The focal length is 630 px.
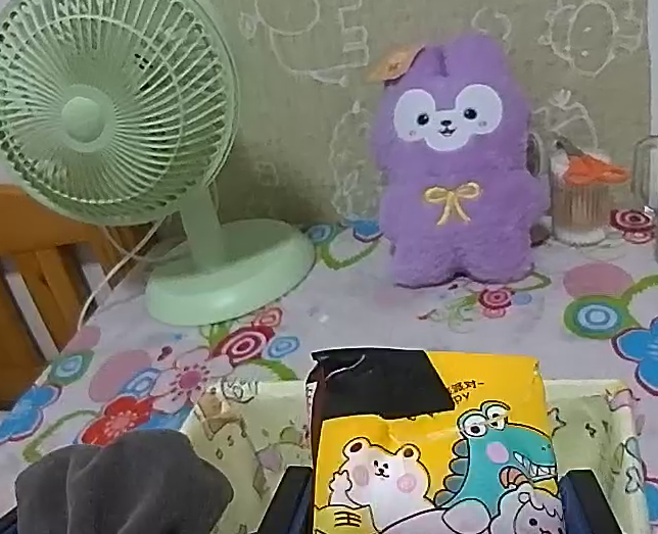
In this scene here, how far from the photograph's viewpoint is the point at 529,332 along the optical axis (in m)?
0.44

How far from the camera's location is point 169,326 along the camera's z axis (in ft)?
1.84

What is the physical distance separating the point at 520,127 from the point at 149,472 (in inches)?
17.67

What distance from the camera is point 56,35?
1.316 ft

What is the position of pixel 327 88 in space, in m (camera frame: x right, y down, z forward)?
(-0.005, -0.177, 0.610)

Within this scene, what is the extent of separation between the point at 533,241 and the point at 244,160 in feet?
1.04

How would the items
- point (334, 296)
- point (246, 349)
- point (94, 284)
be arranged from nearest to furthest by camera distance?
point (246, 349), point (334, 296), point (94, 284)

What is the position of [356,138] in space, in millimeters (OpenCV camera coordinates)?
(25, -130, 628)

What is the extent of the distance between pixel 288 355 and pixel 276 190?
0.25 metres

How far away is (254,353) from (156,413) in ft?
0.30

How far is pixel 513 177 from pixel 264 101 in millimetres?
278

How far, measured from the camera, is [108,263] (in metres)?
0.74

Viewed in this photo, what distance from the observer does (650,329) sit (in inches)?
16.02

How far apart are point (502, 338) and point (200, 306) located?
0.27m

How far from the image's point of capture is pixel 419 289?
523mm

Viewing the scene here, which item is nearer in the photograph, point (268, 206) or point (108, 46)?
point (108, 46)

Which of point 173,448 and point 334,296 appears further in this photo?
point 334,296

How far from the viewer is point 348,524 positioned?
10.0 cm

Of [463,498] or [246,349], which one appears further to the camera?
[246,349]

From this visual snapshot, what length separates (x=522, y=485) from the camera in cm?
10.0

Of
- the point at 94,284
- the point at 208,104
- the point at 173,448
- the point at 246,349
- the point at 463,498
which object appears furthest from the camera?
the point at 94,284

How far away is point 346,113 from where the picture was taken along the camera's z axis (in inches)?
24.34

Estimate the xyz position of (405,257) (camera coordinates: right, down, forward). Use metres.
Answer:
(0.062, -0.008, 0.516)
